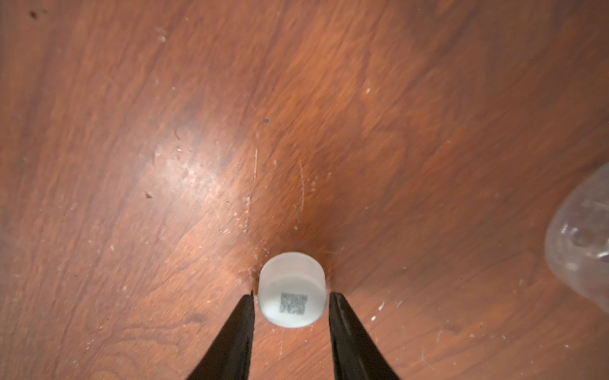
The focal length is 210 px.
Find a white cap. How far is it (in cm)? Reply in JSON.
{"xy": [292, 277], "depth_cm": 8.6}
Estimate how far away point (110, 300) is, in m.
0.106
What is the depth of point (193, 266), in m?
0.098
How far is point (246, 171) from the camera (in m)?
0.082
